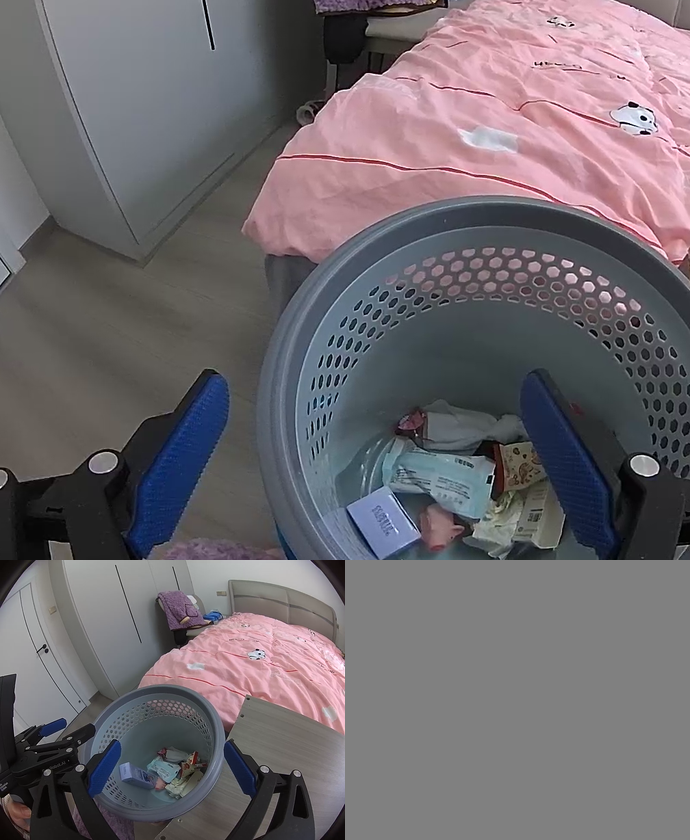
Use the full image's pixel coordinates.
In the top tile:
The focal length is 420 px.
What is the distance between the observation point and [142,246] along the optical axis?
3.841 feet

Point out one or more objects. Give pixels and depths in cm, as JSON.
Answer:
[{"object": "pink bed", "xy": [612, 130], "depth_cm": 49.7}, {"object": "folded paper scrap", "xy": [516, 516], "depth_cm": 31.8}, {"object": "grey perforated basket", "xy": [500, 300], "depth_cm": 30.8}]

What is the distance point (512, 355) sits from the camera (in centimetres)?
33.9

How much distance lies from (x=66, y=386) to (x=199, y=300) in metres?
0.45

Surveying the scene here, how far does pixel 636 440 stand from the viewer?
233mm

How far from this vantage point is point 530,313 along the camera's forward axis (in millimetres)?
305

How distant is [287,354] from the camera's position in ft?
0.63

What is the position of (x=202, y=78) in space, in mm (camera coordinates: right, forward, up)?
(-452, 1146, 622)

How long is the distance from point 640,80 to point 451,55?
43.5cm

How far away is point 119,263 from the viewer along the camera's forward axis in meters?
1.20

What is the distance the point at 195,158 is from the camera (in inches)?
49.77

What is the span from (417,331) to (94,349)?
3.353 feet

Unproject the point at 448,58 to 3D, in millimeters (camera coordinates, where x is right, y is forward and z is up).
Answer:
(191, 702, 421)

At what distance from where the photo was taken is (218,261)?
1172 mm

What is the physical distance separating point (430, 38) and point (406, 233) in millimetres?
798

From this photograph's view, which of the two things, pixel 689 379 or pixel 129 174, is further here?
pixel 129 174

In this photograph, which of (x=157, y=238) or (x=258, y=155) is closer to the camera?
(x=157, y=238)

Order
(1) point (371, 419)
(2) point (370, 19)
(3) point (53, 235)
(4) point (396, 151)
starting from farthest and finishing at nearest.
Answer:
(3) point (53, 235), (2) point (370, 19), (4) point (396, 151), (1) point (371, 419)
